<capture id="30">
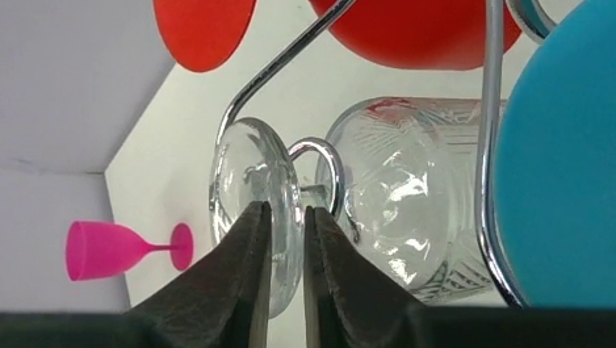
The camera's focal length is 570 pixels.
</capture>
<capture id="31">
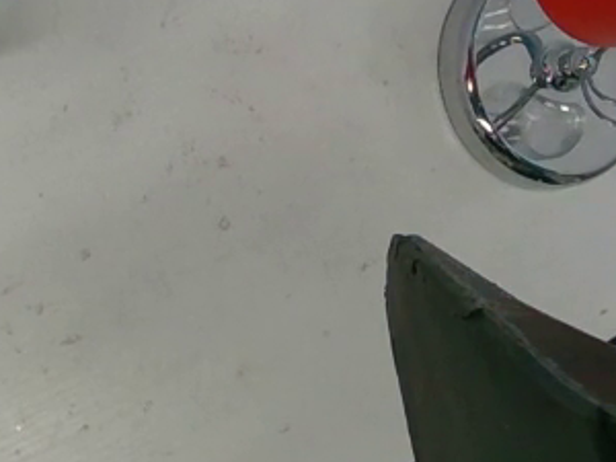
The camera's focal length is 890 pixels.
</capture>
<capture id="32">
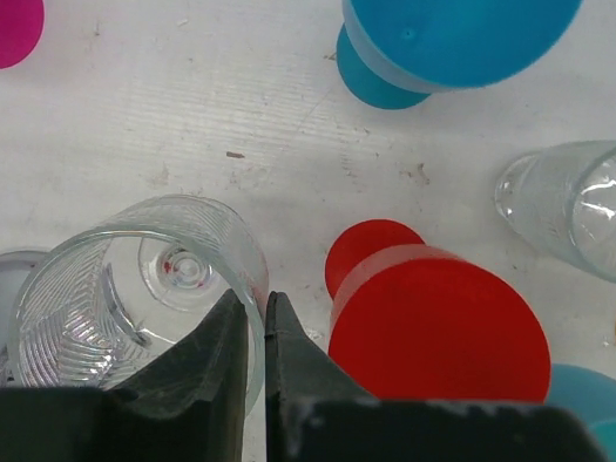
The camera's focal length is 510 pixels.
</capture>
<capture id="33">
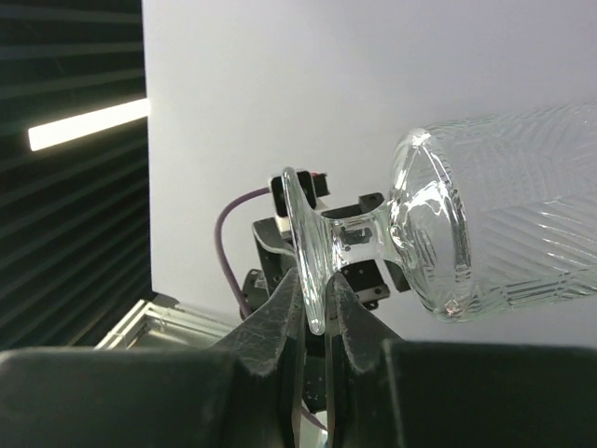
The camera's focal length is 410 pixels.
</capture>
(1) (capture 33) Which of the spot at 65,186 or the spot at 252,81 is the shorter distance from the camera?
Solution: The spot at 252,81.
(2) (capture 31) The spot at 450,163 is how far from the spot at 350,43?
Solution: 9.6 centimetres.
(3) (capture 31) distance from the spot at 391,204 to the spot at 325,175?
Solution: 4.5 centimetres.
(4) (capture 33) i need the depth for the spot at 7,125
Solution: 175.5 centimetres.
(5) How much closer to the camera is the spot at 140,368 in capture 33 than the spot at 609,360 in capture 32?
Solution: 33.1 centimetres.
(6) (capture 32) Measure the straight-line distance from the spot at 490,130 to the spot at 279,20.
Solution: 15.6 centimetres.
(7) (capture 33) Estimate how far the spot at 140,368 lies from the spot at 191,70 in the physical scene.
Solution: 66.9 centimetres.
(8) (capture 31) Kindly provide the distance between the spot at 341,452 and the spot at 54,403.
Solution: 16.8 centimetres.
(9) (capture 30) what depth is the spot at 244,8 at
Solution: 18.4 centimetres.
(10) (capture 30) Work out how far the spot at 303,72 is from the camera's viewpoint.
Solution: 69.0 centimetres.
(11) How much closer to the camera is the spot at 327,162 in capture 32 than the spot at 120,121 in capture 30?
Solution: 69.6 centimetres.
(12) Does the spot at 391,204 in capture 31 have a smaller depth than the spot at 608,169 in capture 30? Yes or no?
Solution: No.
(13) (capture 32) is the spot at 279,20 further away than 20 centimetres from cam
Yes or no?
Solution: Yes.
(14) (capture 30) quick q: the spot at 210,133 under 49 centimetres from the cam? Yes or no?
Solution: No.
